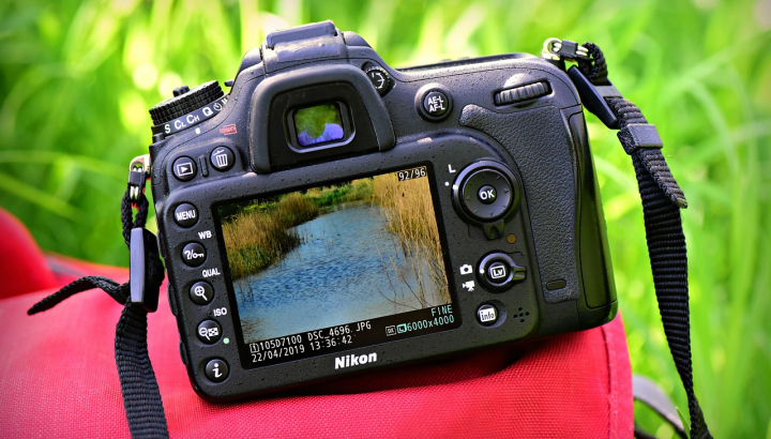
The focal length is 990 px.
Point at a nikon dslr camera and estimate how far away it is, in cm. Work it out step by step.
Location: (372, 211)
Endpoints: (160, 230), (596, 192)
Apparent size = sqrt((596 - 160)^2 + (230 - 192)^2) = 438 px
Real size: about 13.2 cm
Depth = focal length * real size / apparent size = 990 * 13.2 / 438 = 29.8 cm
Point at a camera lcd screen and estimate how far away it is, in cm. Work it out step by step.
Location: (337, 267)
Endpoints: (232, 290), (442, 241)
Apparent size = sqrt((442 - 232)^2 + (290 - 241)^2) = 216 px
Real size: about 6.5 cm
Depth = focal length * real size / apparent size = 990 * 6.5 / 216 = 29.8 cm
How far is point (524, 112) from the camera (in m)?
0.303
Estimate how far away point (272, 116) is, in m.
0.294
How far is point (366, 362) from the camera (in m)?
0.298
